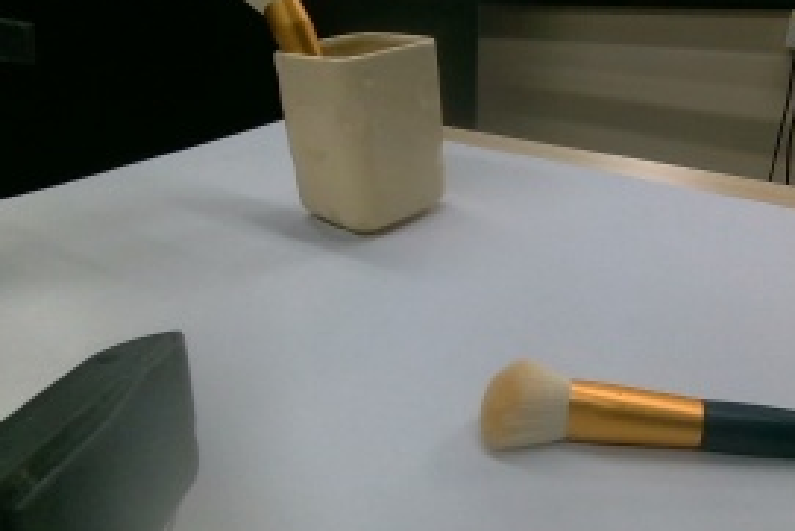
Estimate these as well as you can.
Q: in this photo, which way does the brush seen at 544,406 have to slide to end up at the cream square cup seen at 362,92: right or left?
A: left
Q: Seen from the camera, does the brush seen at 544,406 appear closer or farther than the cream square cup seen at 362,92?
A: closer
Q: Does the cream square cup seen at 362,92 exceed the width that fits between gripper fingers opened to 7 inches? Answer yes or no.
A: no
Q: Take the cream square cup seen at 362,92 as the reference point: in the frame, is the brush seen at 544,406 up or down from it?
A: down
